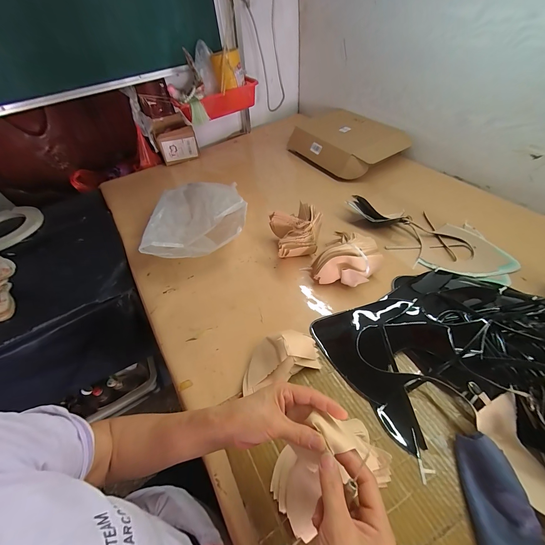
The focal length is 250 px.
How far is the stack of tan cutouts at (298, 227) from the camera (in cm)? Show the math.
Edges: (300, 202), (300, 256)
Real span ≈ 14.3 cm
Span in pixels = 256 - 202 = 54 px
Depth = focal length × real span / span in pixels = 250 × 14.3 / 54 = 66.2 cm
